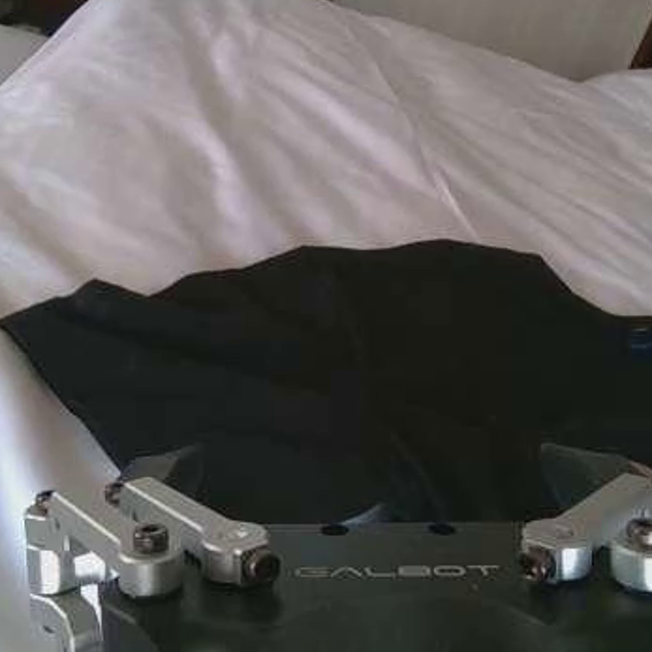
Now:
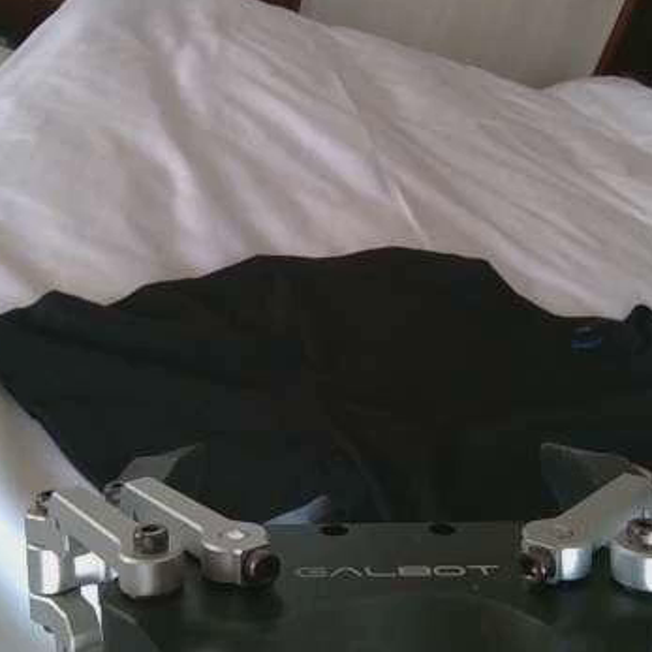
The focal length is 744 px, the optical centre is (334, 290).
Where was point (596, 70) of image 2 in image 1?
[634, 63]
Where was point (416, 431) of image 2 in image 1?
[472, 434]
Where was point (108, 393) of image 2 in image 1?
[151, 388]
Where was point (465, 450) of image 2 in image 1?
[524, 455]
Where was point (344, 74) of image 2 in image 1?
[383, 63]
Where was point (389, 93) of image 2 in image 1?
[429, 82]
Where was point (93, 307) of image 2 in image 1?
[135, 297]
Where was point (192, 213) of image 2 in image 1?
[234, 201]
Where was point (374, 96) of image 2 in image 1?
[414, 86]
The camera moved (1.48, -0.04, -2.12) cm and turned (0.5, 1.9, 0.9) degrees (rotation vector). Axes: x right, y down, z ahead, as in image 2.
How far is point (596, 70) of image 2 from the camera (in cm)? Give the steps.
Same point in image 1: (634, 63)
Lens distortion: small
Corrected for the turn = (634, 63) rotated by (-0.5, -1.9, -0.9) degrees = (601, 68)
Disparity in x = 601 - 596 = 5 px, too small to triangulate
Depth by eye ≈ 363.5 cm
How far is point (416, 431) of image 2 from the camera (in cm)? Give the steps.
Same point in image 1: (472, 434)
Lens distortion: small
Corrected for the turn = (472, 434) rotated by (-0.5, -1.9, -0.9) degrees = (449, 438)
Disparity in x = 449 - 416 = 33 px
Pixels from centre = 449 - 334 = 115 px
Depth = (focal length · move right - pixels from centre · move ahead) / disparity = (744 · 1.48 - 115 · (-2.12)) / 33 = (1101.12 - (-243.8)) / 33 = 1344.92 / 33 = 40.8 cm
